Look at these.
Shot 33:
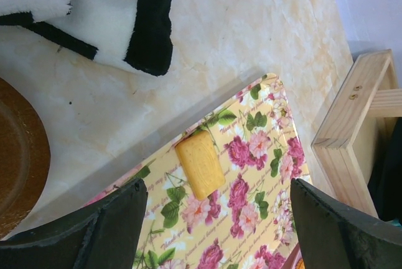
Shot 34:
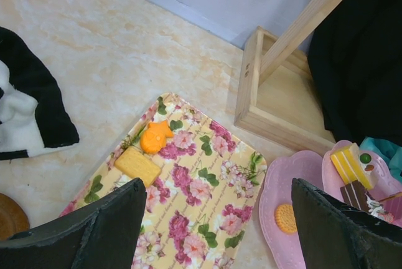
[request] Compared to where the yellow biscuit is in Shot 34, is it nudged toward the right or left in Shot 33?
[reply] right
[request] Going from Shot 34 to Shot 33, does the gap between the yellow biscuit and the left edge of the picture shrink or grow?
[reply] grow
